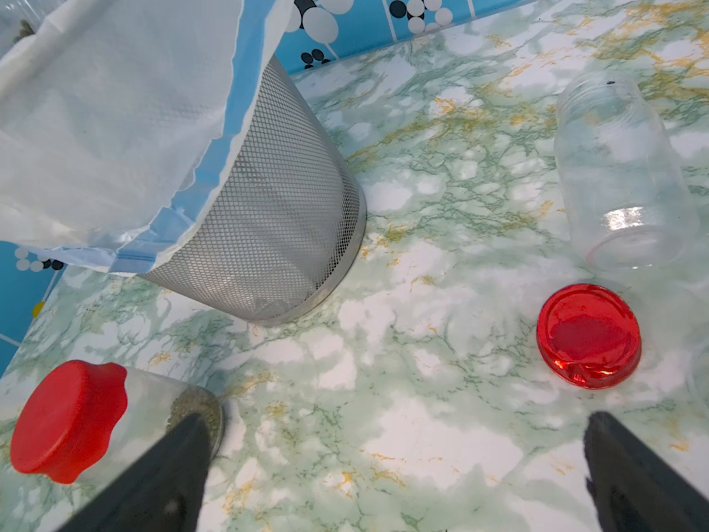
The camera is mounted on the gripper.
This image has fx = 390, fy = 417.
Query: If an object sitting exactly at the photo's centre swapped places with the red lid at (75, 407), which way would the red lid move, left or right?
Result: right
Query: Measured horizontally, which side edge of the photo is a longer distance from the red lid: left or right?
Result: right
